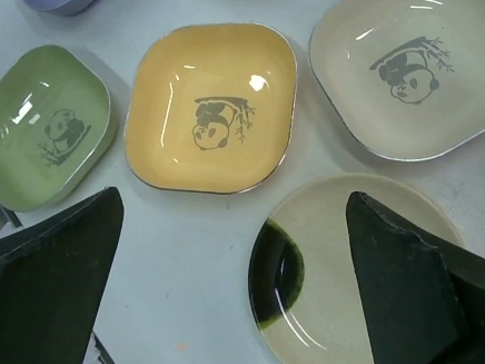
The real-world width of the yellow plate at pixel (210, 114) is close to 13.8 cm.
The distance of the cream plate at pixel (427, 57) from the green plate at pixel (42, 127) is about 36.4 cm.
